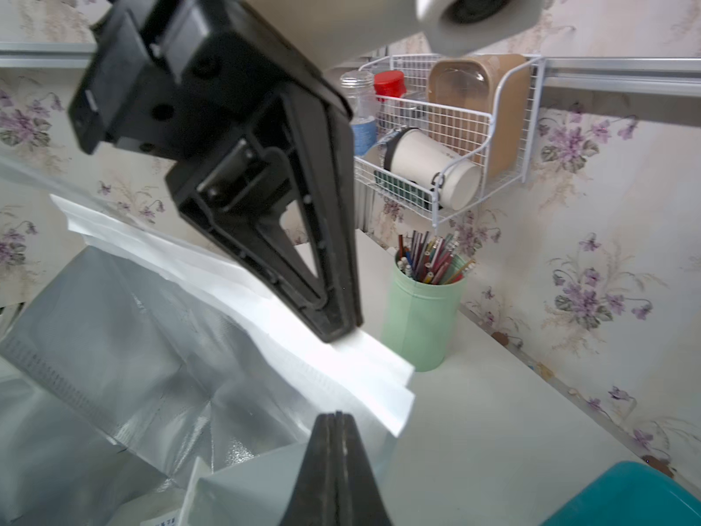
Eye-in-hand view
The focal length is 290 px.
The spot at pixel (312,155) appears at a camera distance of 94 mm.
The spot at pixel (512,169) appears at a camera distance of 461 mm.
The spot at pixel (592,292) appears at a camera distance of 449 mm.
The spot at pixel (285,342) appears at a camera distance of 119 mm.
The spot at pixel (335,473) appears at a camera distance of 73 mm.
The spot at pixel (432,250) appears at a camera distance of 460 mm.
